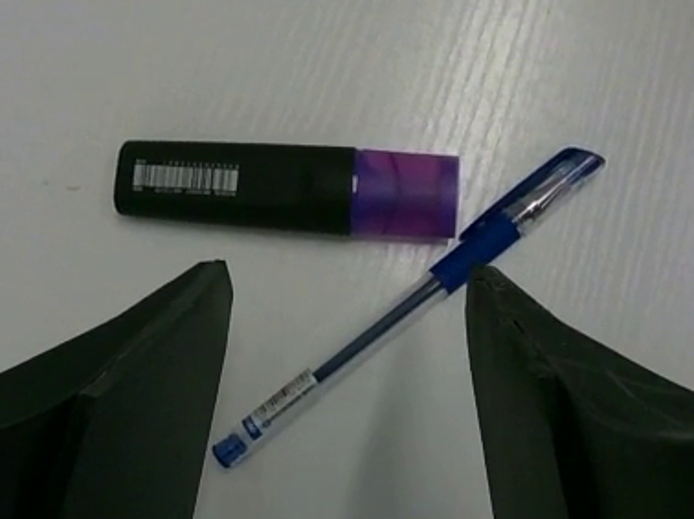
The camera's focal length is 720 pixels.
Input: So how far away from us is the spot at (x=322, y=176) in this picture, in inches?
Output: 8.5 in
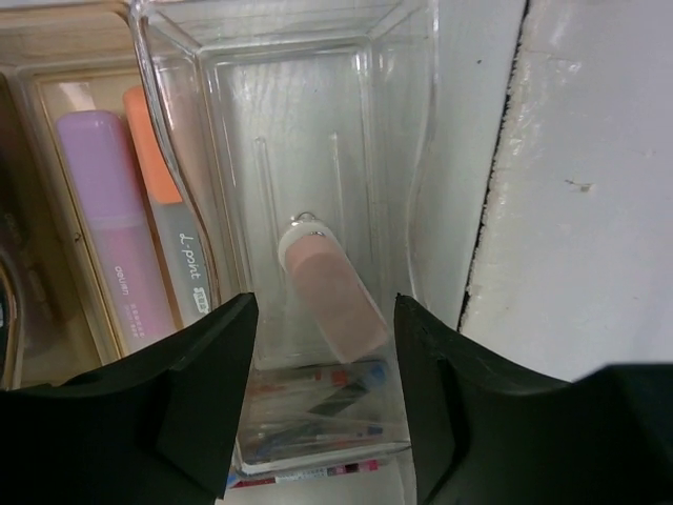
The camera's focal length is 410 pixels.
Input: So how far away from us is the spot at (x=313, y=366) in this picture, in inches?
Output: 8.5 in
